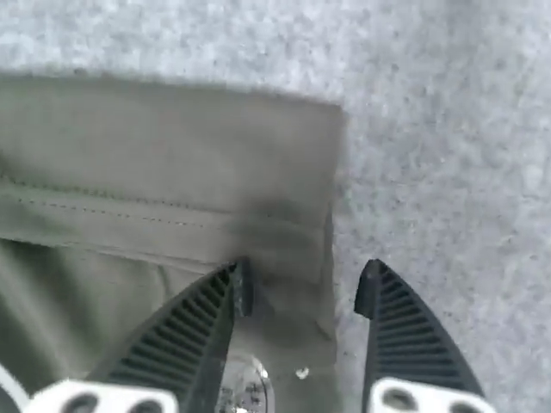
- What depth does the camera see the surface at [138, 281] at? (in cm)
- 13.4 cm from the camera.
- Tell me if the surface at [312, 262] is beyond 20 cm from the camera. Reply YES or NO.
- NO
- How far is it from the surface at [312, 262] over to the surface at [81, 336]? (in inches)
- Close to 3.3 in.
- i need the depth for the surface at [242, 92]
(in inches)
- Around 5.2 in.
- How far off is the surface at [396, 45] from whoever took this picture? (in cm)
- Somewhere near 13.5 cm.
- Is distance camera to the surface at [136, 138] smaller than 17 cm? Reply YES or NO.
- YES
